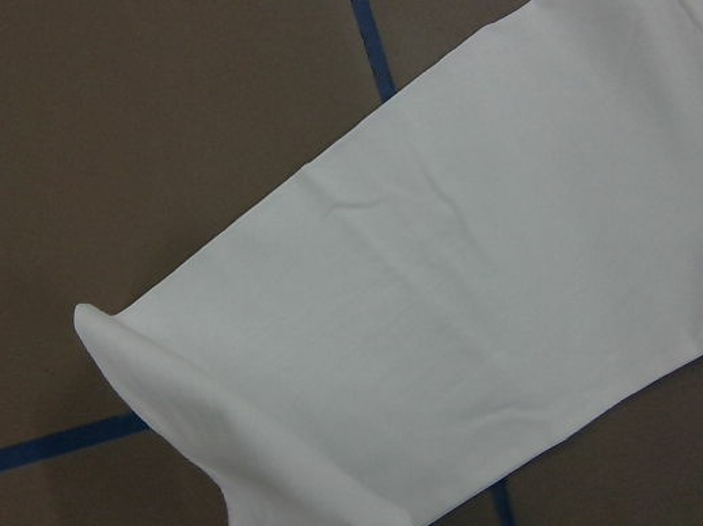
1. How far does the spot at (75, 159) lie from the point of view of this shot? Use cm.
Roughly 31.0 centimeters
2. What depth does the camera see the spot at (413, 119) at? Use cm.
Roughly 34.1 centimeters
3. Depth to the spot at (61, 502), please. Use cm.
Roughly 28.0 centimeters
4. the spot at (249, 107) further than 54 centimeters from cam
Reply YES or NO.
NO
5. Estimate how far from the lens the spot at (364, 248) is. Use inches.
Roughly 12.7 inches
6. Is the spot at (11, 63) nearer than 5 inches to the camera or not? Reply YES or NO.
NO
